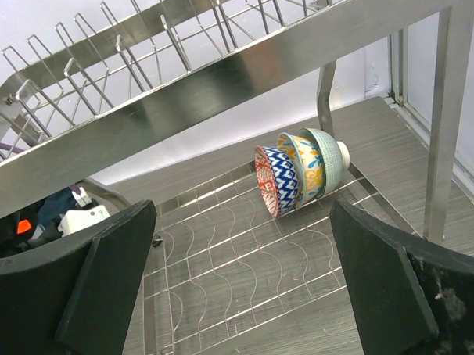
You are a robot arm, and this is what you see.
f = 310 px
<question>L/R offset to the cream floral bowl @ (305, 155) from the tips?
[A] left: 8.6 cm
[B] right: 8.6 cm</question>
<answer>B</answer>
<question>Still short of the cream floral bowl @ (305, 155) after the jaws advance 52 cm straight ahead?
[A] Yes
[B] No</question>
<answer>B</answer>
